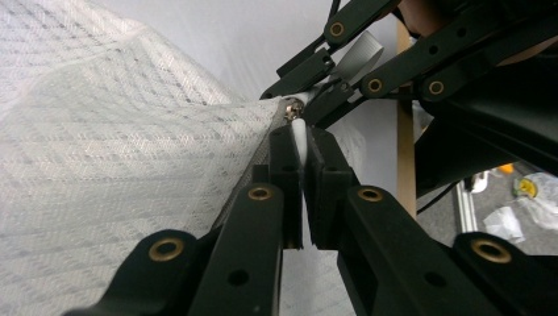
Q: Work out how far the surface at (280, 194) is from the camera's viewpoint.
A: 76 mm.
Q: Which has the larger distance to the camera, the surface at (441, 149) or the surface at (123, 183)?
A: The surface at (441, 149).
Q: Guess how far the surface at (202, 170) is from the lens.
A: 124 mm.
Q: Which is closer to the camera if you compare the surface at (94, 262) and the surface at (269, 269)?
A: The surface at (269, 269).
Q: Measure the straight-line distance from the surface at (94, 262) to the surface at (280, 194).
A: 85 mm.
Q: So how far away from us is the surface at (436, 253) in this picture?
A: 57 mm.
